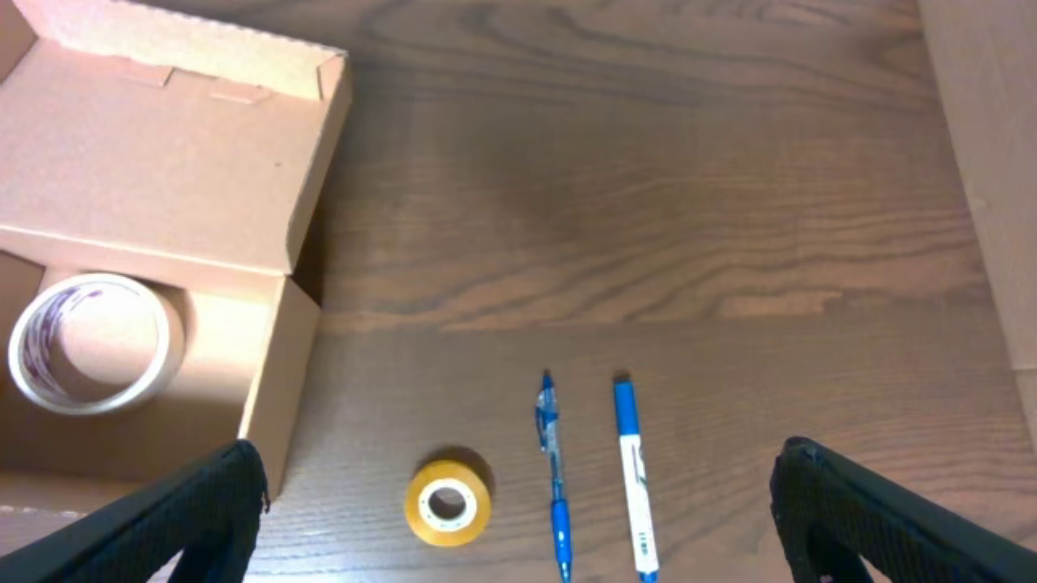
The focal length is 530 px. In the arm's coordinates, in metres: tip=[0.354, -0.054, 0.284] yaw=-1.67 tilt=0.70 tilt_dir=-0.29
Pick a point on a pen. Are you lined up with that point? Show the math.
Pen: at (545, 399)
Spot straight below the gripper: (451, 441)
Offset right in the picture: about 0.068 m
Offset up in the picture: about 0.030 m
Picture right, in the arm's axes = (cos(yaw), sin(yaw)) = (cos(-1.67), sin(-1.67)) = (-0.099, -0.995)
Picture up, in the arm's axes = (-sin(yaw), cos(yaw)) = (0.995, -0.099)
Move = offset right * picture right + offset up * picture up = 0.068 * (-0.099, -0.995) + 0.030 * (0.995, -0.099) = (0.023, -0.071) m
Target = tip + move = (0.354, -0.054) + (0.023, -0.071) = (0.377, -0.125) m
Distance to move = sqrt(0.023^2 + (-0.071)^2) = 0.075 m
Lined up (within 0.02 m)? 0.075 >= 0.02, so no
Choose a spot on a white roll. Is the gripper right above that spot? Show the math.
White roll: at (81, 289)
Spot straight below the gripper: (451, 441)
Offset right in the picture: about -0.247 m
Offset up in the picture: about 0.095 m
Picture right, in the arm's axes = (cos(yaw), sin(yaw)) = (cos(-1.67), sin(-1.67)) = (-0.099, -0.995)
Picture up, in the arm's axes = (-sin(yaw), cos(yaw)) = (0.995, -0.099)
Move = offset right * picture right + offset up * picture up = -0.247 * (-0.099, -0.995) + 0.095 * (0.995, -0.099) = (0.119, 0.236) m
Target = tip + move = (0.354, -0.054) + (0.119, 0.236) = (0.473, 0.182) m
Distance to move = sqrt(0.119^2 + 0.236^2) = 0.264 m
Lined up (within 0.02 m)? 0.264 >= 0.02, so no
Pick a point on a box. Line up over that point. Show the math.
Box: at (174, 110)
Spot straight below the gripper: (451, 441)
Offset right in the picture: about -0.179 m
Offset up in the picture: about 0.195 m
Picture right, in the arm's axes = (cos(yaw), sin(yaw)) = (cos(-1.67), sin(-1.67)) = (-0.099, -0.995)
Picture up, in the arm's axes = (-sin(yaw), cos(yaw)) = (0.995, -0.099)
Move = offset right * picture right + offset up * picture up = -0.179 * (-0.099, -0.995) + 0.195 * (0.995, -0.099) = (0.212, 0.159) m
Target = tip + move = (0.354, -0.054) + (0.212, 0.159) = (0.566, 0.105) m
Distance to move = sqrt(0.212^2 + 0.159^2) = 0.265 m
Lined up already (within 0.02 m)? 0.265 >= 0.02, so no
